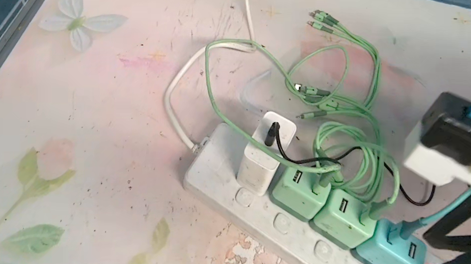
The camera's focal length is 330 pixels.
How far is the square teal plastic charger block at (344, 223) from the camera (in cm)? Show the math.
Real size: about 4.6 cm
Endpoints: (332, 241), (360, 201)
Size in the image = sqrt((360 - 332)^2 + (241 - 201)^2) = 49 px
Depth = focal length * real size / size in the image = 330 * 4.6 / 49 = 31.0 cm
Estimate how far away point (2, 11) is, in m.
0.503
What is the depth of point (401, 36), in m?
0.525
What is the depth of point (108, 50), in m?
0.456
